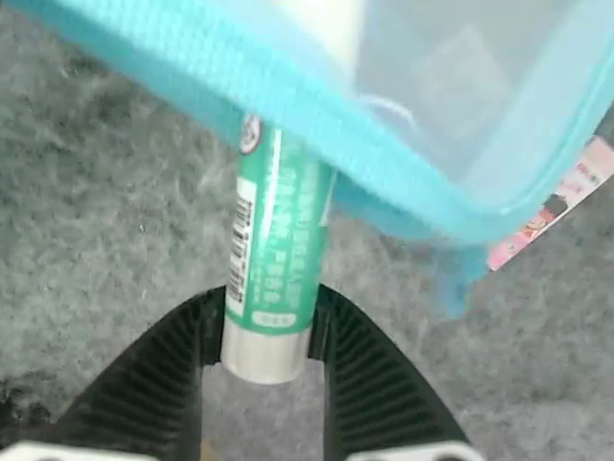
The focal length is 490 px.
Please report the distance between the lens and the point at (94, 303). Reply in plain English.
It's roughly 22.5 centimetres from the lens.
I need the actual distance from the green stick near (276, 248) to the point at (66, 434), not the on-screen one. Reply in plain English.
The distance is about 4.9 centimetres.
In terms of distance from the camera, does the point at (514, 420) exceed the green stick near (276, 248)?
yep
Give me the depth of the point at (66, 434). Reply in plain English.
It's roughly 7.9 centimetres from the lens.
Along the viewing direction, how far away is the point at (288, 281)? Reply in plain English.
The camera is 10.6 centimetres from the point at (288, 281).
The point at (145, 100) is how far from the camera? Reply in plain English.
The depth is 17.9 centimetres.
